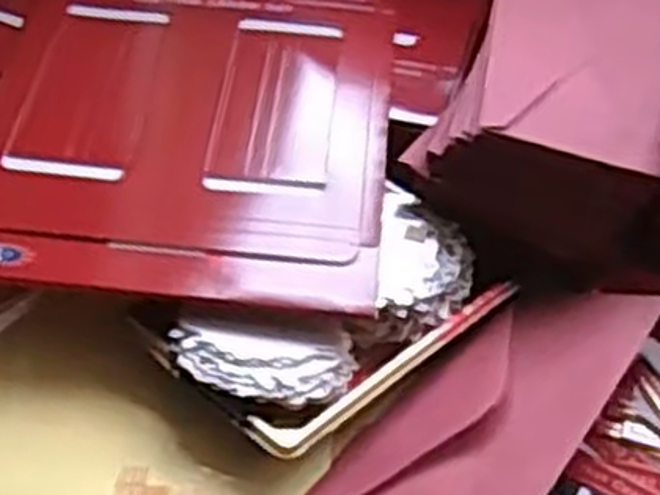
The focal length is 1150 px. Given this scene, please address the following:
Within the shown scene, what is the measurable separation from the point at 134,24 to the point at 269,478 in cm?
29.2

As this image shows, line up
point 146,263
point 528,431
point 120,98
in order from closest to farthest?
point 528,431 < point 146,263 < point 120,98

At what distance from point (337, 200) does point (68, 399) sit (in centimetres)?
15.7

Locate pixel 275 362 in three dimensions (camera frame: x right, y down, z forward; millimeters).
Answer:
(-23, 50, 496)

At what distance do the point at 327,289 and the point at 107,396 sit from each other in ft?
0.359

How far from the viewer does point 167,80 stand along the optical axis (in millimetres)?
614

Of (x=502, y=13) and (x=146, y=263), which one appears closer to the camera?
(x=146, y=263)

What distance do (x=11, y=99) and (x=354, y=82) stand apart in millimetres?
180

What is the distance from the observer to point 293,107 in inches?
23.83

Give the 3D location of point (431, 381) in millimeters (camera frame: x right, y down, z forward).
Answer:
(45, 59, 510)

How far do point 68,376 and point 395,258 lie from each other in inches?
6.27

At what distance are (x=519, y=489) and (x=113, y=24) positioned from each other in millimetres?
357

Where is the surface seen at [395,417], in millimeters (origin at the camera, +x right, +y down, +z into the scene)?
(28, 74, 499)

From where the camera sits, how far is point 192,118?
1.945 feet

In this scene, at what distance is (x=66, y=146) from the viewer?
575 millimetres

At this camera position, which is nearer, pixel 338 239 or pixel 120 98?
pixel 338 239

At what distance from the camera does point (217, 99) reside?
60.5 cm

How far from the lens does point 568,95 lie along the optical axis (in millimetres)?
556

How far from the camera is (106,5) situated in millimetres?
662

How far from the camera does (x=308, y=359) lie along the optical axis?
0.502 m

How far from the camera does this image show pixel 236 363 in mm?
491

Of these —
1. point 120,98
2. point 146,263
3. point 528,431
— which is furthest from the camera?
point 120,98

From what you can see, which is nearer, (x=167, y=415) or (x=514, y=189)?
(x=167, y=415)
